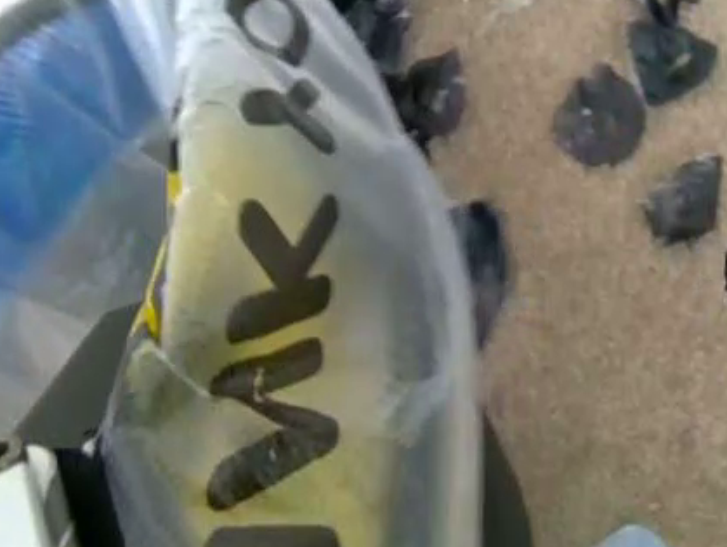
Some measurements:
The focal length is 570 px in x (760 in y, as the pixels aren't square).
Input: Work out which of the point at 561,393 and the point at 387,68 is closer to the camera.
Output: the point at 561,393
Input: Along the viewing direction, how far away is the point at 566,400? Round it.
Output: about 34 centimetres
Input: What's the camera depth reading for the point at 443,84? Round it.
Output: about 44 centimetres
